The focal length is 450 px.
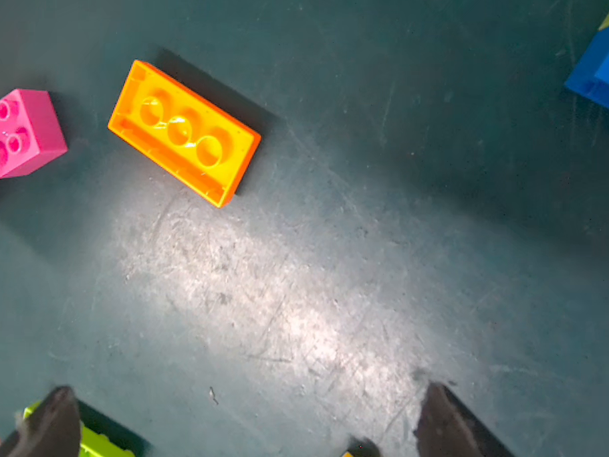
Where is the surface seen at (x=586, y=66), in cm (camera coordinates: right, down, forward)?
(8.6, -4.8, 14.8)

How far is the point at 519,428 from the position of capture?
0.617 feet

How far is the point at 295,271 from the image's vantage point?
0.649ft

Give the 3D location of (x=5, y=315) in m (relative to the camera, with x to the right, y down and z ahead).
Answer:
(-0.170, 0.046, 0.244)

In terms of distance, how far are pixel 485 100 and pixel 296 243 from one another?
0.289 feet

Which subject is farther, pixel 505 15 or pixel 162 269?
pixel 162 269

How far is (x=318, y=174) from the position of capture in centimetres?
18.8

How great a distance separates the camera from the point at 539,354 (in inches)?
7.14

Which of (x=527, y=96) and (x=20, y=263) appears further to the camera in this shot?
(x=20, y=263)

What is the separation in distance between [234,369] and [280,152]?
0.095m

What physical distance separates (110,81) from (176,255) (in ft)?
0.282

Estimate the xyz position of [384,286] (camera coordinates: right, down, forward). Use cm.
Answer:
(3.0, 2.0, 19.0)

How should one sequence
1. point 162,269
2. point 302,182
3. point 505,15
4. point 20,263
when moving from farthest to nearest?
point 20,263, point 162,269, point 302,182, point 505,15

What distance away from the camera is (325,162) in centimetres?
18.6

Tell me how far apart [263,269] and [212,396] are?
0.063 metres

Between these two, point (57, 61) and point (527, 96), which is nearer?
point (527, 96)

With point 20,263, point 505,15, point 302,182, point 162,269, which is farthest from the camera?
point 20,263

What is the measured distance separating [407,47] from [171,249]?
13.2 cm

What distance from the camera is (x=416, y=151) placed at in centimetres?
17.8

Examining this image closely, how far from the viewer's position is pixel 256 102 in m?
0.189

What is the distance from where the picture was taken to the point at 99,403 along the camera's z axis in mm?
236

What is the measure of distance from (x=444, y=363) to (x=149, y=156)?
140 millimetres

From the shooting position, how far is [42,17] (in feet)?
0.677
